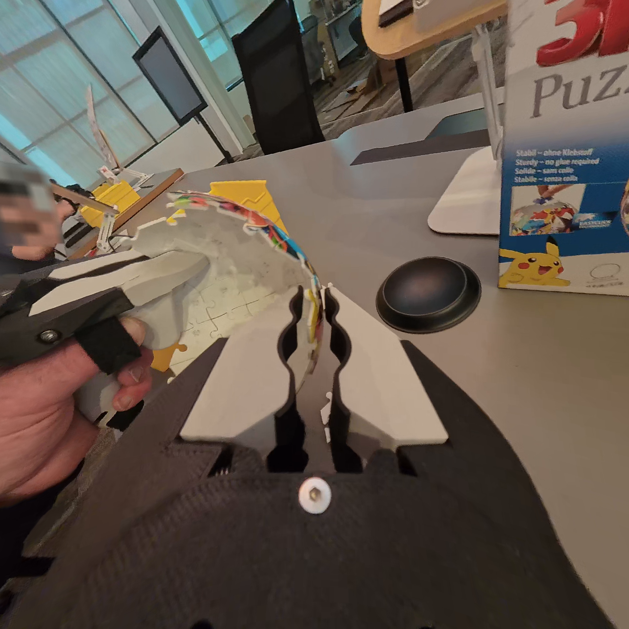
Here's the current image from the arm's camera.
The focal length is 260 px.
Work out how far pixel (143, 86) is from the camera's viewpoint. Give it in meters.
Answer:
about 3.89 m
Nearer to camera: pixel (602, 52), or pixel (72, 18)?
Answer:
pixel (602, 52)
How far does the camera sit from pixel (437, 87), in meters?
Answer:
about 2.45 m
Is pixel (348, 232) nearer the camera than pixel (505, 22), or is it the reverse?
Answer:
pixel (348, 232)
